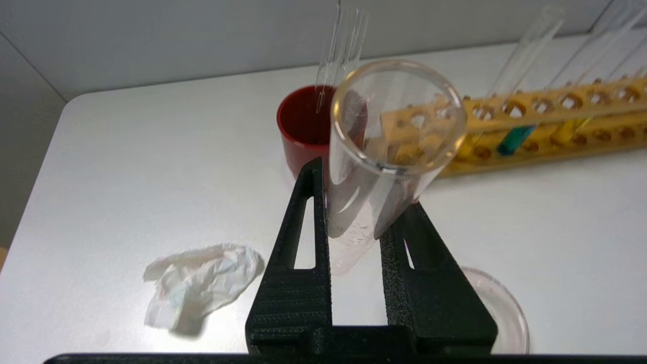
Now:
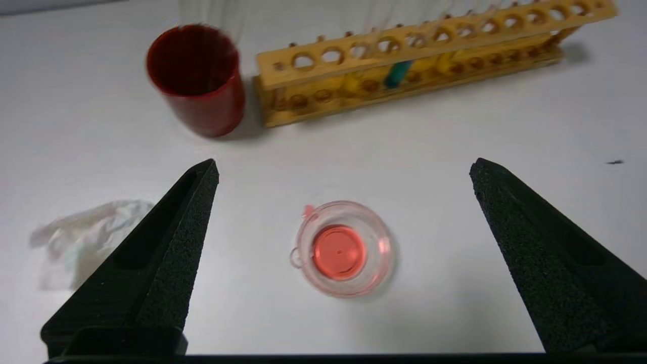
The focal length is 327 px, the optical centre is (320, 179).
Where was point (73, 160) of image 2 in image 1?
[192, 202]
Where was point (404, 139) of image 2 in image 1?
[522, 209]
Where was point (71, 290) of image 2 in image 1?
[171, 329]
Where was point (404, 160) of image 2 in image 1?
[524, 231]
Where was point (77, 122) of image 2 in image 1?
[201, 169]
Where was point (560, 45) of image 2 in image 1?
out of view
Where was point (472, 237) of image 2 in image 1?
[628, 336]
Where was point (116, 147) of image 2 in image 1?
[231, 194]
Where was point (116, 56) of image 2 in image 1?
[240, 116]
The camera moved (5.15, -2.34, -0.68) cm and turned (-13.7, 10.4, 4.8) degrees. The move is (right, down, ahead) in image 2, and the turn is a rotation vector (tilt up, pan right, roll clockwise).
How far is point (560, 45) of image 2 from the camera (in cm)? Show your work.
In image 1: out of view, so can't triangulate
Estimated depth ≈ 46.1 cm
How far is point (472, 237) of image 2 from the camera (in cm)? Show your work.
In image 1: (628, 336)
Lens distortion: small
Corrected for the turn = (628, 336) rotated by (13.7, -10.4, -4.8) degrees = (523, 216)
Disparity in x = 523 − 472 = 51 px
Pixels from centre = 523 − 320 = 203 px
Depth = (focal length × move right − pixels from centre × move ahead) ÷ disparity = (327 × 5.15 − 203 × (-0.68)) ÷ 51 = (1684.05 − (-138.04)) ÷ 51 = 1822.09 ÷ 51 = 35.7 cm
